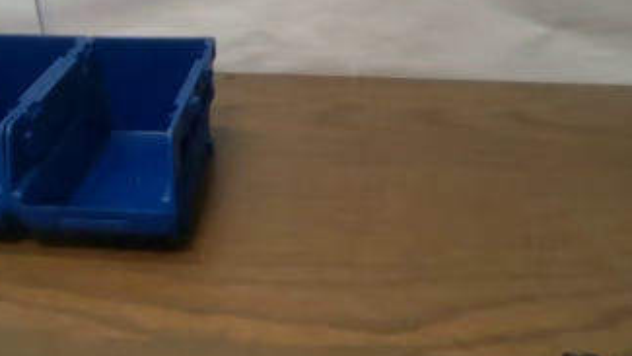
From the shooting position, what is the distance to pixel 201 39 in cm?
43.9

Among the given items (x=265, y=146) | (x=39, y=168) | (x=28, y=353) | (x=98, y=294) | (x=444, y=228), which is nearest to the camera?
(x=28, y=353)

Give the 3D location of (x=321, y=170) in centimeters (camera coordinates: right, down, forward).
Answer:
(0.3, -0.6, 46.0)

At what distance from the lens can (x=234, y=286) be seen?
0.35m

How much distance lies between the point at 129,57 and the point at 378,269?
0.772 feet

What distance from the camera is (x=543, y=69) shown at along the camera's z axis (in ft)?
1.92

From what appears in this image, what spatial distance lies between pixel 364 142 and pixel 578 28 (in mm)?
225

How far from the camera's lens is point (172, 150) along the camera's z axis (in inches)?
13.86

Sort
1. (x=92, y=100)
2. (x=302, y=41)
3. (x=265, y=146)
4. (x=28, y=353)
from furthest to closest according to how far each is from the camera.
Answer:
(x=302, y=41), (x=265, y=146), (x=92, y=100), (x=28, y=353)

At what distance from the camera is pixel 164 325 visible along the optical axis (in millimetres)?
328

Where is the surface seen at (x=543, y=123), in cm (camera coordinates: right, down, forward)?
(18.3, -4.5, 53.1)

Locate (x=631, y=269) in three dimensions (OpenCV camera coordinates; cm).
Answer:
(18.0, 5.2, 38.2)

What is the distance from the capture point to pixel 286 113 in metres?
0.53

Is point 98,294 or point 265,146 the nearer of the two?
point 98,294

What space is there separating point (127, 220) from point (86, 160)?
0.11 meters

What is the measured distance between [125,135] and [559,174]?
0.32m

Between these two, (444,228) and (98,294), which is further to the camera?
(444,228)

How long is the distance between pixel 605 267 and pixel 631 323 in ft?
0.14

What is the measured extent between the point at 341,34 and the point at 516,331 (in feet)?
1.06

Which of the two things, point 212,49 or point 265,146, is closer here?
point 212,49

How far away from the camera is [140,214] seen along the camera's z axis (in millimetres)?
351

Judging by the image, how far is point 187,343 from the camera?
319 mm

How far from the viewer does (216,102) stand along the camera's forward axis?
54.5 centimetres
